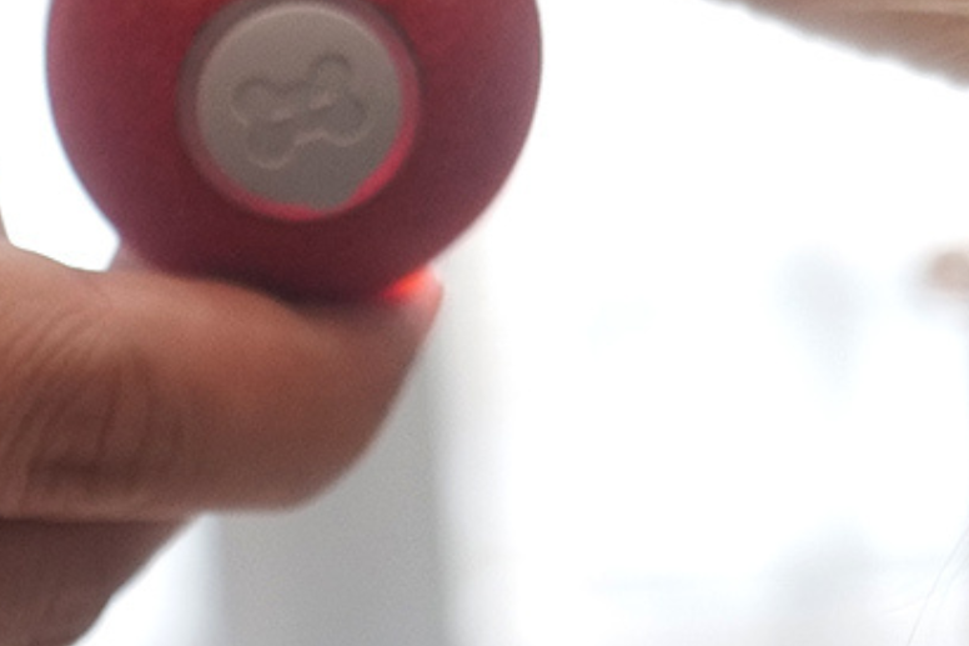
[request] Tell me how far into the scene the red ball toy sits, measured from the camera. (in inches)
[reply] Around 12.4 inches
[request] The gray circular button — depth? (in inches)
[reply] Around 12.4 inches
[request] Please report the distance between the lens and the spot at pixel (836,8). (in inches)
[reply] Around 15.0 inches
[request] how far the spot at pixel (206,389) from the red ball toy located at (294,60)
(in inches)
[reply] Around 1.1 inches
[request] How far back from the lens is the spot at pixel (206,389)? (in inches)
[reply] Around 12.5 inches
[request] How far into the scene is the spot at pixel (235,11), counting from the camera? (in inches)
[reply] Around 12.5 inches
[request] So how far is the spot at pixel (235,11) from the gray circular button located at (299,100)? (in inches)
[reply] Around 0.4 inches
